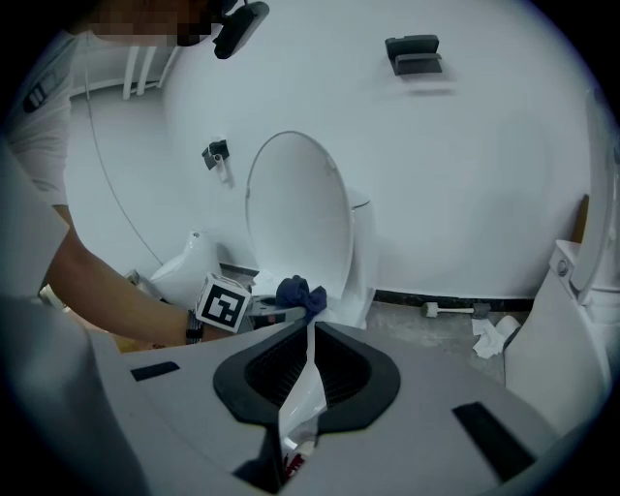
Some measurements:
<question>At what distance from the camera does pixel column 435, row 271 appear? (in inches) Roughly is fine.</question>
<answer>Approximately 21 inches.</answer>
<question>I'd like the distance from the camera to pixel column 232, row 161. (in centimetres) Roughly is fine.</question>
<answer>77 centimetres, roughly.</answer>
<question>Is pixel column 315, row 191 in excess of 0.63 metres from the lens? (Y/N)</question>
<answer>N</answer>
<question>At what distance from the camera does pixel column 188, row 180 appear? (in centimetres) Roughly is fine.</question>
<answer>Roughly 114 centimetres.</answer>
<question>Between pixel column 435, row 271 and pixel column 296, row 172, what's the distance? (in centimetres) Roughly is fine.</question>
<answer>~67 centimetres</answer>
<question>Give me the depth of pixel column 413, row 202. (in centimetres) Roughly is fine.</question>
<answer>Approximately 46 centimetres.</answer>
